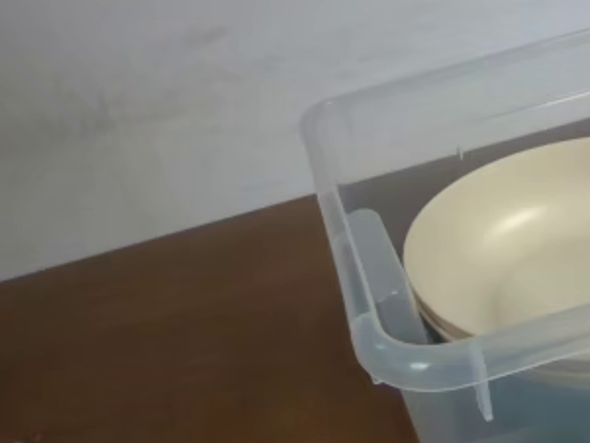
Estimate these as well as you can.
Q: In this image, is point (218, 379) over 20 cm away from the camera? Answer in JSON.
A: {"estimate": true}
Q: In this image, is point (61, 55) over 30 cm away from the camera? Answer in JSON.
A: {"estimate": true}
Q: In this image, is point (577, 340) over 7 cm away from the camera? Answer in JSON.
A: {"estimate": true}
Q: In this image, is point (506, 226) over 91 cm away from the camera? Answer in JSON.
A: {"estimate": false}
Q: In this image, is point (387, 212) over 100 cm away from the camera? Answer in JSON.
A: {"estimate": false}
